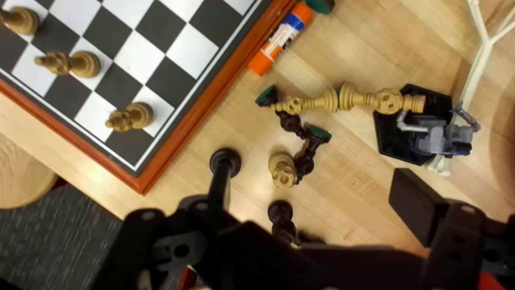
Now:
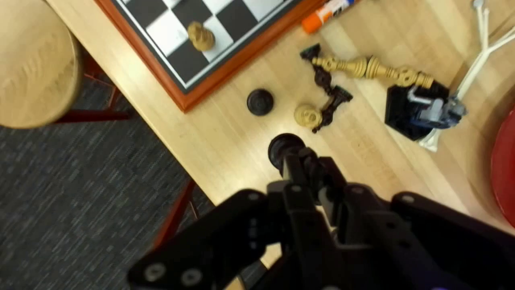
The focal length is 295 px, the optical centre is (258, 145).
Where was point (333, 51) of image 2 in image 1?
[295, 86]
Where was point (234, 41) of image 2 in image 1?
[175, 107]
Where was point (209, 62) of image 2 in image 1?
[153, 137]
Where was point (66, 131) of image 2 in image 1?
hidden
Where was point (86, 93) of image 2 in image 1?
hidden
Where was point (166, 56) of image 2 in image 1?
[104, 142]
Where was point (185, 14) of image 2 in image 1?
[111, 92]
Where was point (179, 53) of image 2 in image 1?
[117, 136]
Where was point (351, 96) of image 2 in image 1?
[328, 137]
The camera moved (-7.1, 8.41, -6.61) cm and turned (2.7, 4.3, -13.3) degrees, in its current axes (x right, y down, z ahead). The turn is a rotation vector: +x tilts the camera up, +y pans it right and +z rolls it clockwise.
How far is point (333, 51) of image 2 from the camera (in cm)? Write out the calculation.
Match in image 1: (295, 86)
Lens distortion: small
With the camera's turn undone = (295, 86) rotated by (-2.7, -4.3, 13.3) degrees = (283, 108)
Disparity in y = 108 − 51 = 57 px
Pixels from centre = 108 − 145 = -37 px
Depth = (focal length × move down − pixels from centre × move ahead) / disparity = (295 × 8.41 − (-37) × (-6.61)) / 57 = (2480.95 − 244.57) / 57 = 2236.38 / 57 = 39.2 cm
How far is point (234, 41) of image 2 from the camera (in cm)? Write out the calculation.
Match in image 1: (175, 107)
Lens distortion: small
With the camera's turn undone = (175, 107) rotated by (-2.7, -4.3, 13.3) degrees = (161, 99)
Disparity in x = 161 − 234 = -73 px
Pixels from centre = 161 − 258 = -97 px
Depth = (focal length × move right − pixels from centre × move ahead) / disparity = (295 × (-7.1) − (-97) × (-6.61)) / (-73) = (-2094.5 − 641.17) / (-73) = -2735.67 / (-73) = 37.5 cm
